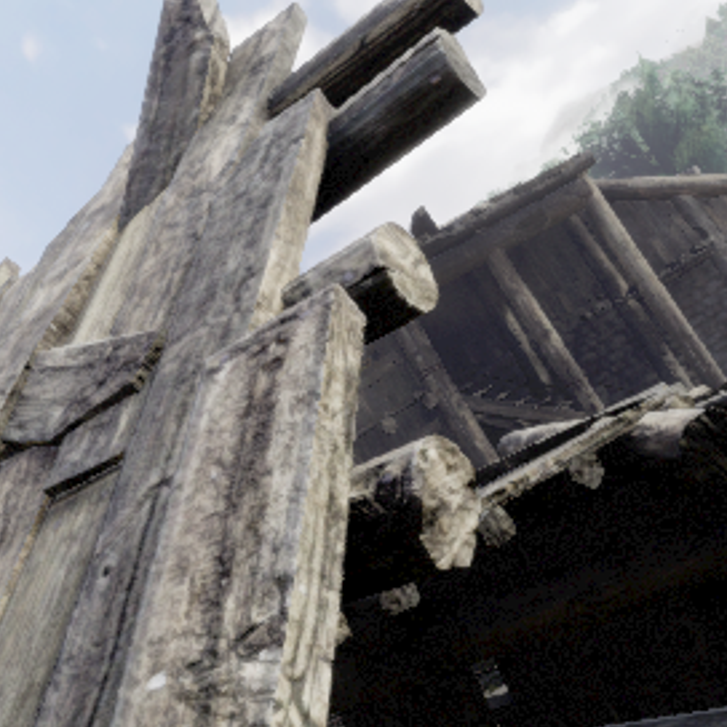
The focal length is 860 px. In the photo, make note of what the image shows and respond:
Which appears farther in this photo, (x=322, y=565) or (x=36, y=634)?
(x=36, y=634)

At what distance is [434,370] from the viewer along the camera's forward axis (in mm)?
16848

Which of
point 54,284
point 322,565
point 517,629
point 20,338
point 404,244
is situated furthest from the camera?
point 517,629

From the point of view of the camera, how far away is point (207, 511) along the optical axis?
1.48 m

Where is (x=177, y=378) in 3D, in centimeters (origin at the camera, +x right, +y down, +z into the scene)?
(-47, 4, 216)

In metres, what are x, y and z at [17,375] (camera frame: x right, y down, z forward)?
(-1.20, 0.05, 2.95)

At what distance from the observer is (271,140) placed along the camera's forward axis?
110 inches

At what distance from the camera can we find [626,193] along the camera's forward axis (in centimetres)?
1979

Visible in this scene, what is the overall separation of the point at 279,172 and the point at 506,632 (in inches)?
173

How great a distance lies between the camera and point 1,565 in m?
2.22

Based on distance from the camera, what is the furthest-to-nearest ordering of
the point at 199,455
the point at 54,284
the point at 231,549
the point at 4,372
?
the point at 54,284, the point at 4,372, the point at 199,455, the point at 231,549

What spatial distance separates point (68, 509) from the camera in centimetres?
221

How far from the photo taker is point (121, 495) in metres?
1.96

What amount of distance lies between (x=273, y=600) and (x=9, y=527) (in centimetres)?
142

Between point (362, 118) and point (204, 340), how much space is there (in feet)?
3.00

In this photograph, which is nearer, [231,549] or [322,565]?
[322,565]

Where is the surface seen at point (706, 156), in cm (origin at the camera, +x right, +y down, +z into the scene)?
(1438, -850, 3782)

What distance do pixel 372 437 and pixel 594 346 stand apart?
18.9 ft

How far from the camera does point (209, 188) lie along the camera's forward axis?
3.04 meters

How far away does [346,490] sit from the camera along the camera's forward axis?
1416 millimetres

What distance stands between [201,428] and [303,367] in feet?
0.88

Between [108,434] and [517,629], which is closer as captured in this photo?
[108,434]

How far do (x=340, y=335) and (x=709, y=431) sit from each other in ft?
12.2
